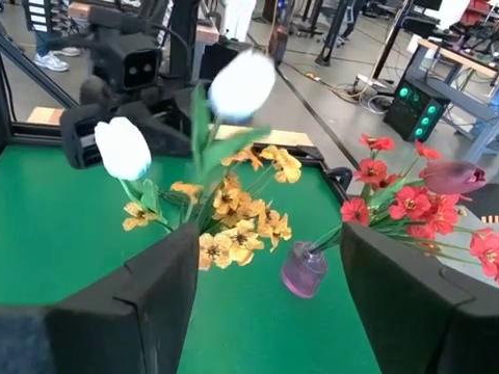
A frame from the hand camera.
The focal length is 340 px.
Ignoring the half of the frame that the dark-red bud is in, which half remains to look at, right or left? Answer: Left.
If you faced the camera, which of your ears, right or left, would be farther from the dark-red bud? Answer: Right.
